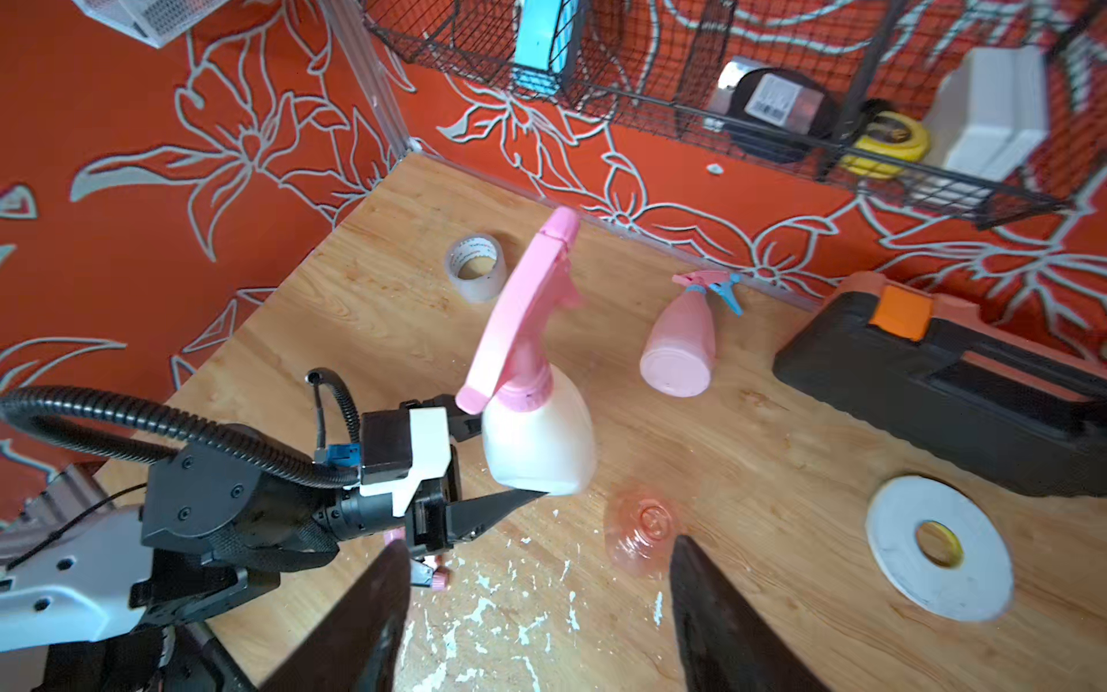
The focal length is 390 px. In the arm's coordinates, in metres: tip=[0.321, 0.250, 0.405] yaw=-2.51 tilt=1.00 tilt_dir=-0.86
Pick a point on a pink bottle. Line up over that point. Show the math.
Pink bottle: at (679, 346)
Spot straight below the gripper: (585, 576)
Gap right in the picture ≈ 0.120 m
Gap up in the picture ≈ 0.215 m
Picture right, in the arm's axes = (cos(yaw), sin(yaw)) = (cos(-2.51), sin(-2.51)) = (-0.807, -0.590)
Picture up, in the arm's axes = (-sin(yaw), cos(yaw)) = (0.590, -0.807)
Move = gap right × picture right + gap up × picture up = 0.120 × (-0.807, -0.590) + 0.215 × (0.590, -0.807) = (0.030, -0.244) m
Goal = tip + move = (0.321, 0.250) + (0.030, -0.244) = (0.351, 0.006) m
Distance to move = √(0.030² + (-0.244)²) = 0.246 m
Already lined up (within 0.02 m)? 0.246 ≥ 0.02, so no
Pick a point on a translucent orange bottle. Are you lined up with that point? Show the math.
Translucent orange bottle: at (651, 530)
Spot straight below the gripper: (585, 576)
Gap right in the picture ≈ 0.077 m
Gap up in the picture ≈ 0.043 m
Picture right, in the arm's axes = (cos(yaw), sin(yaw)) = (cos(-2.51), sin(-2.51)) = (-0.807, -0.590)
Picture up, in the arm's axes = (-sin(yaw), cos(yaw)) = (0.590, -0.807)
Move = gap right × picture right + gap up × picture up = 0.077 × (-0.807, -0.590) + 0.043 × (0.590, -0.807) = (-0.037, -0.080) m
Goal = tip + move = (0.321, 0.250) + (-0.037, -0.080) = (0.284, 0.170) m
Distance to move = √((-0.037)² + (-0.080)²) = 0.088 m
Lined up (within 0.02 m)? 0.088 ≥ 0.02, so no
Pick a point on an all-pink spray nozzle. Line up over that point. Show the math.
All-pink spray nozzle: at (528, 312)
Spot straight below the gripper: (585, 576)
Gap right in the picture ≈ -0.010 m
Gap up in the picture ≈ 0.083 m
Picture right, in the arm's axes = (cos(yaw), sin(yaw)) = (cos(-2.51), sin(-2.51)) = (-0.807, -0.590)
Picture up, in the arm's axes = (-sin(yaw), cos(yaw)) = (0.590, -0.807)
Move = gap right × picture right + gap up × picture up = -0.010 × (-0.807, -0.590) + 0.083 × (0.590, -0.807) = (0.057, -0.061) m
Goal = tip + move = (0.321, 0.250) + (0.057, -0.061) = (0.378, 0.189) m
Distance to move = √(0.057² + (-0.061)²) = 0.083 m
Already lined up (within 0.02 m)? 0.083 ≥ 0.02, so no
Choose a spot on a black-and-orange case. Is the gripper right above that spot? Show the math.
Black-and-orange case: at (934, 371)
Spot straight below the gripper: (585, 576)
Gap right in the picture ≈ 0.311 m
Gap up in the picture ≈ 0.144 m
Picture right, in the arm's axes = (cos(yaw), sin(yaw)) = (cos(-2.51), sin(-2.51)) = (-0.807, -0.590)
Picture up, in the arm's axes = (-sin(yaw), cos(yaw)) = (0.590, -0.807)
Move = gap right × picture right + gap up × picture up = 0.311 × (-0.807, -0.590) + 0.144 × (0.590, -0.807) = (-0.166, -0.300) m
Goal = tip + move = (0.321, 0.250) + (-0.166, -0.300) = (0.155, -0.050) m
Distance to move = √((-0.166)² + (-0.300)²) = 0.343 m
Lined up (within 0.02 m)? 0.343 ≥ 0.02, so no
